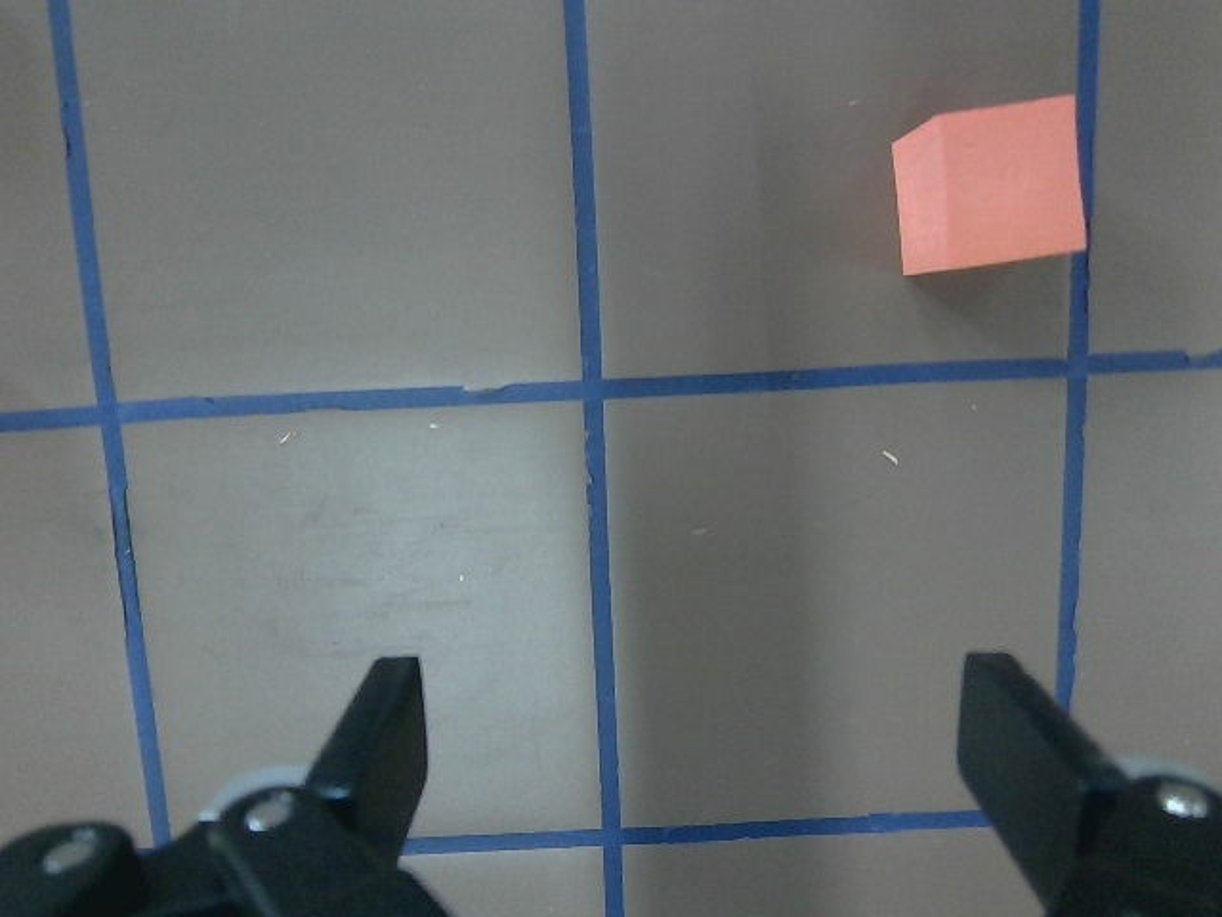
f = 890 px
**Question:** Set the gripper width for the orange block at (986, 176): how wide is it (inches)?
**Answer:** approx. 3.0in

